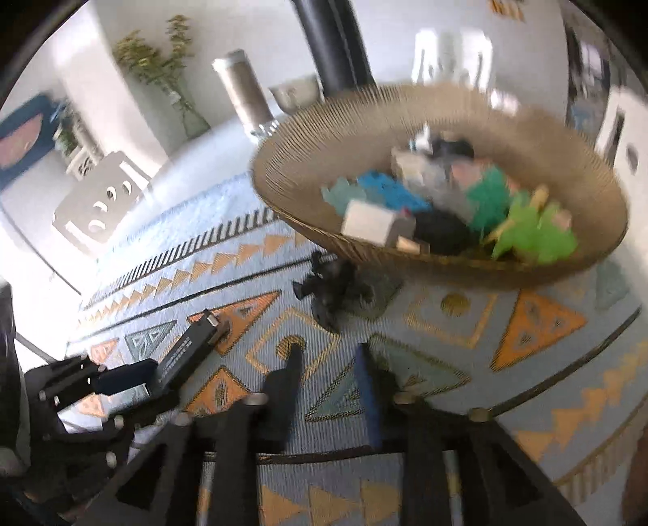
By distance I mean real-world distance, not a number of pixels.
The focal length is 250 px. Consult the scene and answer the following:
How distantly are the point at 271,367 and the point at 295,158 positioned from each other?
0.154 meters

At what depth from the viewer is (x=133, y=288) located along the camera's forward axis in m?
0.234

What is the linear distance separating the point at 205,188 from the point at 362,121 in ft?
0.799

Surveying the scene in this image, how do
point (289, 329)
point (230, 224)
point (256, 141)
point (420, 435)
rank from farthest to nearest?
1. point (256, 141)
2. point (230, 224)
3. point (289, 329)
4. point (420, 435)

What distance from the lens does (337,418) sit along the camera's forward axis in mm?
113

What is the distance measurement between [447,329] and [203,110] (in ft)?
3.156

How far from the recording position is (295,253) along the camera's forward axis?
0.607 feet

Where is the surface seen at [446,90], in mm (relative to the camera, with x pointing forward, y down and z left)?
(182, -212, -129)

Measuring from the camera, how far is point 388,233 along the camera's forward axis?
11.2 cm

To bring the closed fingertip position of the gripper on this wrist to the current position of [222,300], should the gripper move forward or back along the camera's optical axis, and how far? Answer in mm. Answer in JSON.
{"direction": "forward", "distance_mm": 50}

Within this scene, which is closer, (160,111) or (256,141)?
(256,141)

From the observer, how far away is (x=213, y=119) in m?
0.672

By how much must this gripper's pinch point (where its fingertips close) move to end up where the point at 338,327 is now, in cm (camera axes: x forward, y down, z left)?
(1.3, -1.3, -0.6)

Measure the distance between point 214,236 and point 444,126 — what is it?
26.9cm

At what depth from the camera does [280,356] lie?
0.141 meters

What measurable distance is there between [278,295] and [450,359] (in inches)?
4.50

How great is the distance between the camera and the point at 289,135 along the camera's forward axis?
17.7 cm

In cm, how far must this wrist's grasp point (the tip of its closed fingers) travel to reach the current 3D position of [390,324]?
3.8

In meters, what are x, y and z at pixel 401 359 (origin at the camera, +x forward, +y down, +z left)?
(0.122, 0.037, -0.039)

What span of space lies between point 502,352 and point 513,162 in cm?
18.8

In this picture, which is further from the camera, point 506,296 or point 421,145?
point 421,145

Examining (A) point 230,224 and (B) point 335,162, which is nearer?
(B) point 335,162

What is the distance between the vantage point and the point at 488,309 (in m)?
0.121

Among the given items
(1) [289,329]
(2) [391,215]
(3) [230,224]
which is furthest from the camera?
(3) [230,224]

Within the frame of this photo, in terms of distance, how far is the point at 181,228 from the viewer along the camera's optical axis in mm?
270

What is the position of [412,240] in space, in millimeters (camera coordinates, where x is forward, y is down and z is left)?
(125, -25, -46)

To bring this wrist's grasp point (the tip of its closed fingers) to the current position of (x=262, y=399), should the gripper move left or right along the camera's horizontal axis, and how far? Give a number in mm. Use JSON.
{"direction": "left", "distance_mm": 22}
